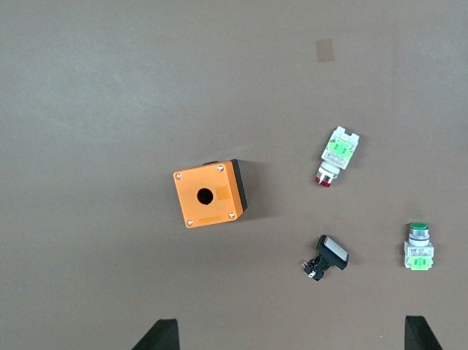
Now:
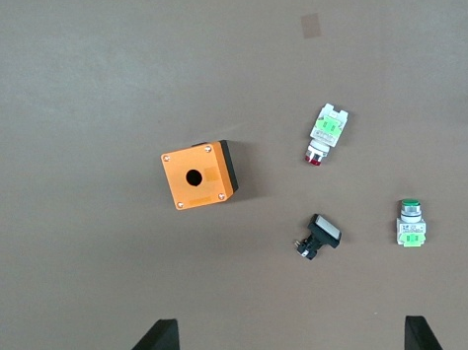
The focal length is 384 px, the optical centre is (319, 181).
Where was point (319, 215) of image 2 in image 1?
[327, 236]
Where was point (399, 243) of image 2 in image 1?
[406, 266]
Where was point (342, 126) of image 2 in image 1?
[353, 149]
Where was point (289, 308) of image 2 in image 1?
[294, 328]
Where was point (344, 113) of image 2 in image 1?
[355, 136]
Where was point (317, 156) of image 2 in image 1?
[327, 177]
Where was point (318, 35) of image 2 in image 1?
[332, 59]
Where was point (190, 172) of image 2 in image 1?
[201, 190]
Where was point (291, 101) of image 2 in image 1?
[303, 122]
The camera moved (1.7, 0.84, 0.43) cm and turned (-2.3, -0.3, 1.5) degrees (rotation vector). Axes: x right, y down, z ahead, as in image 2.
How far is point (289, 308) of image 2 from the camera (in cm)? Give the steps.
Match in image 1: (294, 328)
Lens distortion: small
Without the rotation = (294, 328) rotated by (2.3, 0.3, -1.5) degrees = (300, 311)
Parallax in x = 300 - 289 = 11 px
Pixels from centre = 300 - 319 = -19 px
Depth = (focal length * move right - pixels from centre * move ahead) / parallax = (384 * 1.7 - (-19) * 0.43) / 11 = (652.8 - (-8.17)) / 11 = 660.97 / 11 = 60.1 cm
